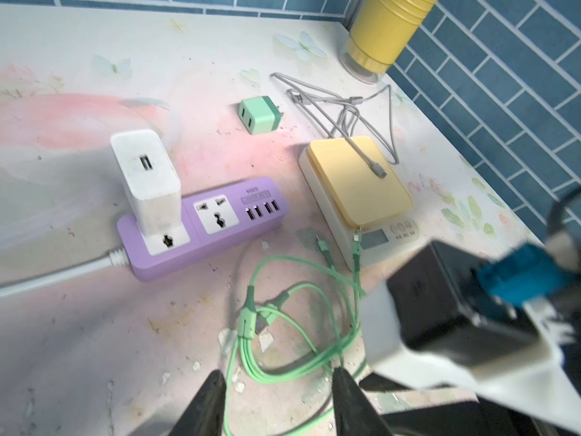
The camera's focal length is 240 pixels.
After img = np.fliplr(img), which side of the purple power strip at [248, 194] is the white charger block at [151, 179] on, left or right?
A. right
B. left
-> A
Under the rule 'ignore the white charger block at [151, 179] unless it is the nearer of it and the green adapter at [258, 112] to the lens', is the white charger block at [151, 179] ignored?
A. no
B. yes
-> A
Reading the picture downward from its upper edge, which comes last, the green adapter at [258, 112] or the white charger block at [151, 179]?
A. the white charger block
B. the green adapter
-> A
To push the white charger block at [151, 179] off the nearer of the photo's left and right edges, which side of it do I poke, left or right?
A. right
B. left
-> A
